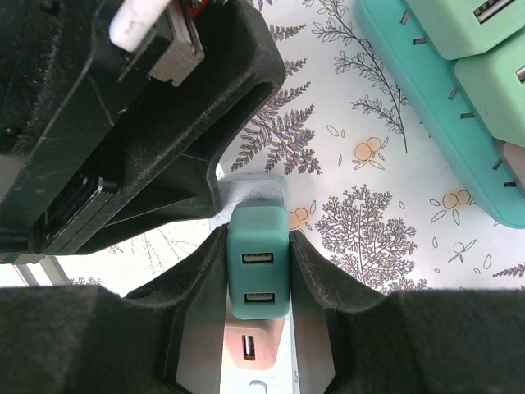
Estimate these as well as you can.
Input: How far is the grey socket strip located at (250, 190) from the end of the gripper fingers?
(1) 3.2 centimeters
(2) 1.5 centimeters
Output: 1
